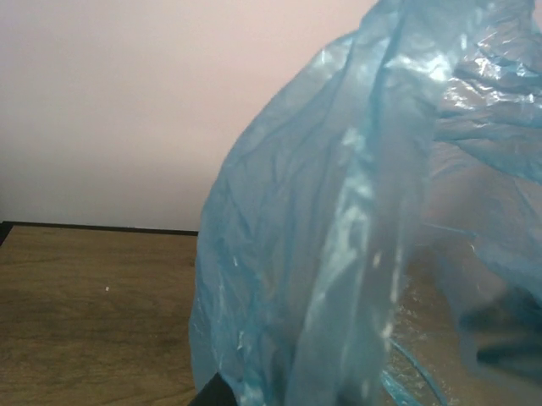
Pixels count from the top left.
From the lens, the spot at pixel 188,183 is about 75.7cm away.
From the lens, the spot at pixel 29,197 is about 70.1cm away.
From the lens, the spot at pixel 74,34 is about 53.4cm away.
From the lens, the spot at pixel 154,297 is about 65.4cm away.
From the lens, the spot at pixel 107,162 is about 68.6cm away.
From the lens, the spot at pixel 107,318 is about 59.5cm away.
